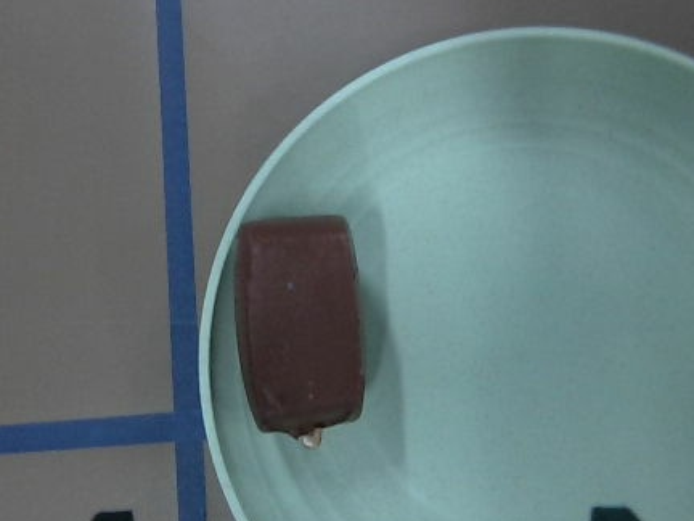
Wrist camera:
Measured from the camera, the surface at [487, 512] is 0.23 metres away.
The range from the camera to the surface at [681, 28] is 0.25 metres.
Relative to the camera, the surface at [524, 16] sits at a depth of 0.26 metres.
The z-distance from the camera to the surface at [314, 246] is 0.21 metres.
Along the camera's viewing axis, the surface at [651, 467] is 0.23 metres out.
